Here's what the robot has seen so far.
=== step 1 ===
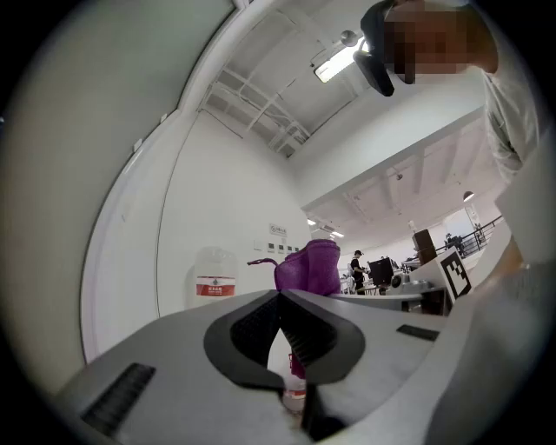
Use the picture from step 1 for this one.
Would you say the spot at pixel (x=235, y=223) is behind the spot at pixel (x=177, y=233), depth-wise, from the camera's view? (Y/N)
Y.
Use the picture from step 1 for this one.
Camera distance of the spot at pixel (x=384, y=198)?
Roughly 12.5 feet.
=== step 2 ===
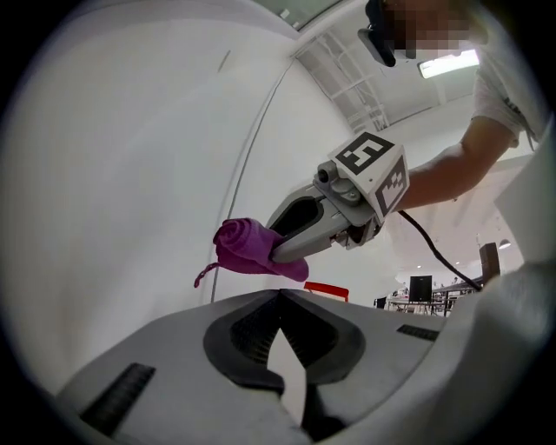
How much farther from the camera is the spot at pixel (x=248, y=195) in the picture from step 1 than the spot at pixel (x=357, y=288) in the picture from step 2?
2.6 feet.
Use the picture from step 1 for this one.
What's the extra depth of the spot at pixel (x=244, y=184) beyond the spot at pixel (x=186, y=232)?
Roughly 1.9 feet.
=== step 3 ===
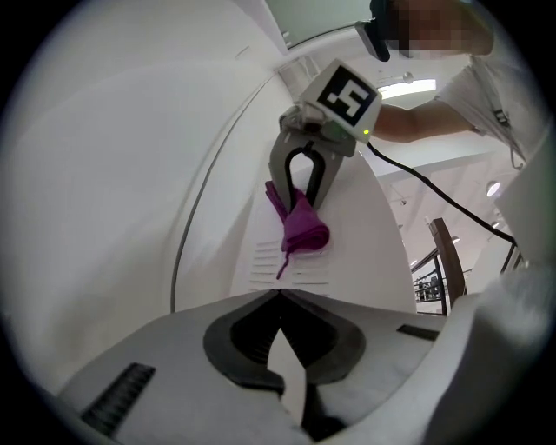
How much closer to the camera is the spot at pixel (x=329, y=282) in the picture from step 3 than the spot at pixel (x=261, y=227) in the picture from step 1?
3.9 feet.
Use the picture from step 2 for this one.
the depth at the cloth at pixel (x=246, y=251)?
Roughly 0.4 feet.
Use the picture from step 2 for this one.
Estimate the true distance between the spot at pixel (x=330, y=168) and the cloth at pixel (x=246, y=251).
Roughly 0.4 feet.
